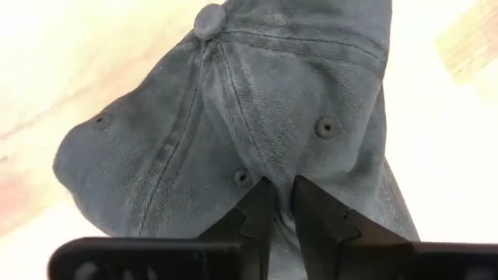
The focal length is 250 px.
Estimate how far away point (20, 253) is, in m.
0.156
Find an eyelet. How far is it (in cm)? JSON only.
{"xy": [325, 127], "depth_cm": 10.9}
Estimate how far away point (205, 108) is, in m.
0.117
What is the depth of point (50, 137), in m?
0.156
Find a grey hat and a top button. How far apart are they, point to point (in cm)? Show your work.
Grey hat: at (254, 105), depth ≈ 10.4 cm
Top button: at (210, 22), depth ≈ 11.6 cm
Difference in the image plane ≈ 4.5 cm
Depth difference = 11.6 − 10.4 = 1.2 cm
Distance = √(difference in the image plane² + depth difference²) = √(4.5² + 1.2²) = 4.7 cm
